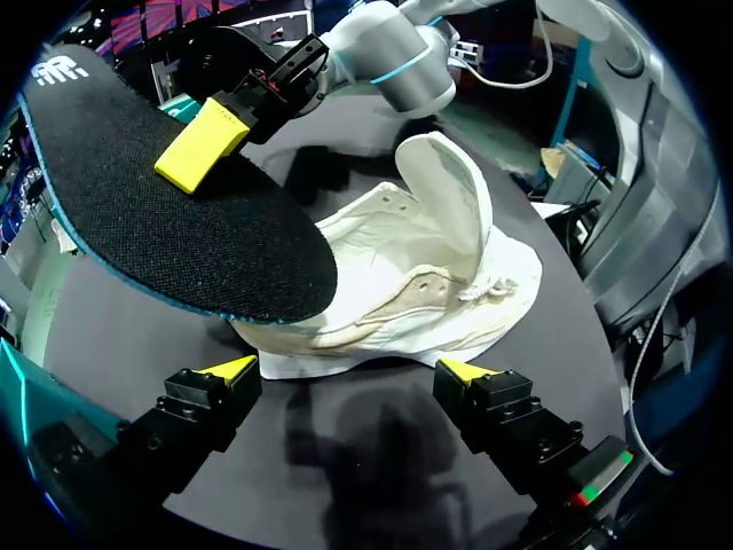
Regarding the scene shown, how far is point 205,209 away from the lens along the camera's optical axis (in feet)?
0.263

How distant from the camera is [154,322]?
20.4 centimetres

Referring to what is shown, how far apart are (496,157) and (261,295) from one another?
2757 mm

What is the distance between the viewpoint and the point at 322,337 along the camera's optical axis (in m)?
0.126

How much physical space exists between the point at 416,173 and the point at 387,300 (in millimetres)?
74

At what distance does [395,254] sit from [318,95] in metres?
0.186

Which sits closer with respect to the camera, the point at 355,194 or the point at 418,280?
the point at 418,280

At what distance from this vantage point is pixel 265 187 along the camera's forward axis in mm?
116

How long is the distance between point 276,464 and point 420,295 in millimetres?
173

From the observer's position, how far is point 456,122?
8.483 feet

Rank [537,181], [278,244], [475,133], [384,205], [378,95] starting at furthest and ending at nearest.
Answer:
[475,133]
[537,181]
[378,95]
[384,205]
[278,244]

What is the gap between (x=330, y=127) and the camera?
48.0 cm

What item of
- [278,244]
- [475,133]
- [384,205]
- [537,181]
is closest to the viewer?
[278,244]

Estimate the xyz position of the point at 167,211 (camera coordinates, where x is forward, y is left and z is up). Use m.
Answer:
(0.065, 0.068, 0.023)

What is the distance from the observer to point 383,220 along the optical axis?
0.169m

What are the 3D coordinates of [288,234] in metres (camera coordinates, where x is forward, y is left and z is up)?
(0.115, 0.034, 0.020)

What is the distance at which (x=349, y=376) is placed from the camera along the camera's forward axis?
19.0 centimetres

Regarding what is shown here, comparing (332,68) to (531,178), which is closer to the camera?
(332,68)

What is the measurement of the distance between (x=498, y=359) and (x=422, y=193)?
0.171m

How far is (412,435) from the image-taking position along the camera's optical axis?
0.526 ft

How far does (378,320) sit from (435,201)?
8.2 cm

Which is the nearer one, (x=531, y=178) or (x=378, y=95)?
(x=378, y=95)

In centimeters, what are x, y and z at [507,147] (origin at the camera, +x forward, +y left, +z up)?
(230.0, -187.3, 158.7)
